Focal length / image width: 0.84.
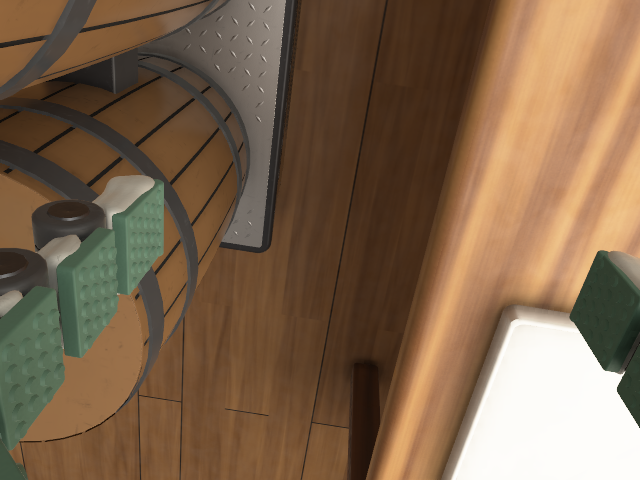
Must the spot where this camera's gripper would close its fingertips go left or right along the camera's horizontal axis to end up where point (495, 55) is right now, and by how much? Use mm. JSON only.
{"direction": "right", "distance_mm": 124}

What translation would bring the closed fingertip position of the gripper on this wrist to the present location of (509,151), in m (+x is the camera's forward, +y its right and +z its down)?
(0.309, 0.146, -0.078)

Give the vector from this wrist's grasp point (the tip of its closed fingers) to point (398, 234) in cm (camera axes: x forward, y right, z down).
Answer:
(115.1, 17.4, -1.6)

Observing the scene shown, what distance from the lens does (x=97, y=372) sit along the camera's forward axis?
1.908 feet

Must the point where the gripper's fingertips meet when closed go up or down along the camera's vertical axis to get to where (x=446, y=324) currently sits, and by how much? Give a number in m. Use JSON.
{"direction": "down", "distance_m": 0.082}

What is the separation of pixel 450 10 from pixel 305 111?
0.356m

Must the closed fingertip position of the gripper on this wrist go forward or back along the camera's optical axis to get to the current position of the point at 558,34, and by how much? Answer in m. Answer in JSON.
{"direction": "forward", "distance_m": 0.265}

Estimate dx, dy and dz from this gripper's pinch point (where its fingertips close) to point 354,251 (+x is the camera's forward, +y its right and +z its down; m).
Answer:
(1.181, 0.070, 0.026)

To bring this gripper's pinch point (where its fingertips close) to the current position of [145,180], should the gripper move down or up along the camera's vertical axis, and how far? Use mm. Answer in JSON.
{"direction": "up", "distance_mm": 18}

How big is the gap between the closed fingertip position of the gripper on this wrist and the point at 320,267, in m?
1.211

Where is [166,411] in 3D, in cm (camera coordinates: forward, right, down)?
(162.6, -46.2, 51.6)

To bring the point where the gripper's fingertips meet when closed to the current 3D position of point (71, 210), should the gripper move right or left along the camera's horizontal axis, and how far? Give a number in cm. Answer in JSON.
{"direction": "left", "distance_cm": 6.9}

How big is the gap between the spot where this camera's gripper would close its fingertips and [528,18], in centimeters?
34.4

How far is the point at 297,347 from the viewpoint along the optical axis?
1.479 meters

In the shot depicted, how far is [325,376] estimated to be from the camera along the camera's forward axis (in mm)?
1519

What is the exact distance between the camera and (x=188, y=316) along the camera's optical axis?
1457 millimetres

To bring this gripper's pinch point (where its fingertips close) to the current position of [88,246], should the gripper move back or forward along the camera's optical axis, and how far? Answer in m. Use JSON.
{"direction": "back", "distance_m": 0.040}

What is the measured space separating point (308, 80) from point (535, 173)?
76.9 centimetres

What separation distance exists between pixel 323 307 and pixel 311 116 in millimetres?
503

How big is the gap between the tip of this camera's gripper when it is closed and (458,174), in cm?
34.9
